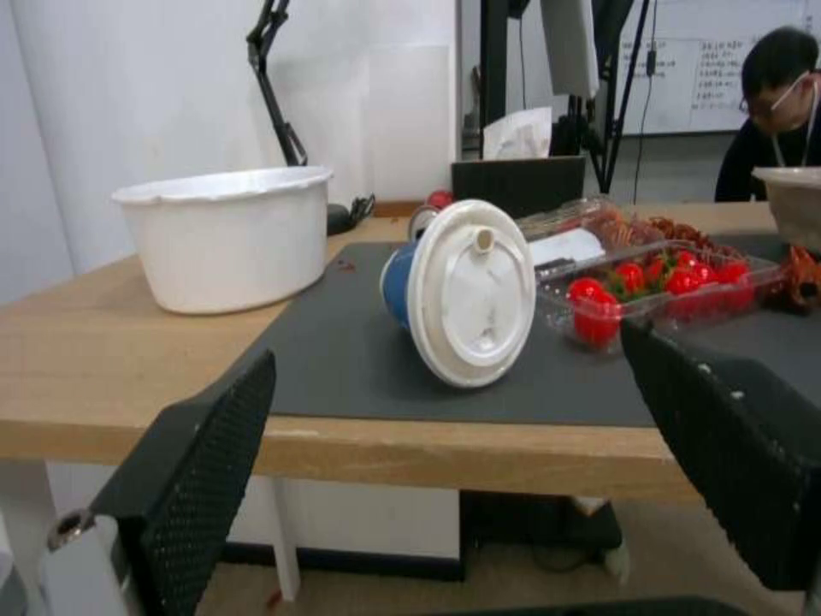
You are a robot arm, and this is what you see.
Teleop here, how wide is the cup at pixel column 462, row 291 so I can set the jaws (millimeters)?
87 millimeters
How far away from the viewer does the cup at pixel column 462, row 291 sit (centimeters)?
24.8 centimeters.
